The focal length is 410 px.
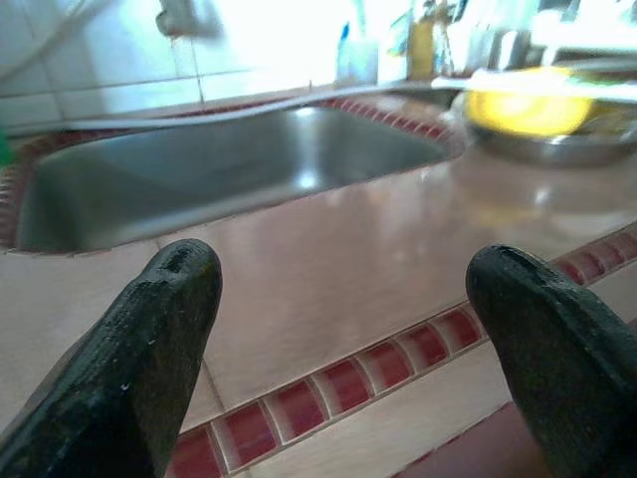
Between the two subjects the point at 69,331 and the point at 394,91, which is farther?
the point at 394,91

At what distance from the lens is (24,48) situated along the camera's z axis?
0.492 metres

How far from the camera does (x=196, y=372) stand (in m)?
0.091

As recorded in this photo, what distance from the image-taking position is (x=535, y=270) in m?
0.080

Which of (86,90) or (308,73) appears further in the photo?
(308,73)

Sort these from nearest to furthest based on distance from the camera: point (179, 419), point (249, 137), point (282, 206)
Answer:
1. point (179, 419)
2. point (282, 206)
3. point (249, 137)

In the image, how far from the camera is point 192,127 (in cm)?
54.5

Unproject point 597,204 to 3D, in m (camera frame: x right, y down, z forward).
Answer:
(0.190, -0.025, 0.272)

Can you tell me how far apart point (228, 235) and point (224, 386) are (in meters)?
0.117

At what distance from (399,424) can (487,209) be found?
0.164 meters

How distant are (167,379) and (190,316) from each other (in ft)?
0.046

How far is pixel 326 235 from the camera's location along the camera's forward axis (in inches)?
9.71

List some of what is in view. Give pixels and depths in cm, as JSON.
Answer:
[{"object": "white wall tiles", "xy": [290, 39], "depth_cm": 64.9}]

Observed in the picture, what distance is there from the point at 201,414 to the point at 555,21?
3.005 ft

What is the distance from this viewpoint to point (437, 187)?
0.996 feet

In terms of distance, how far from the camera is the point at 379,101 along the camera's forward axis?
577 mm

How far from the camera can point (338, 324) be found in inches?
7.05

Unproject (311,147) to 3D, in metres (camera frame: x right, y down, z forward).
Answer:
(-0.015, -0.144, 0.623)
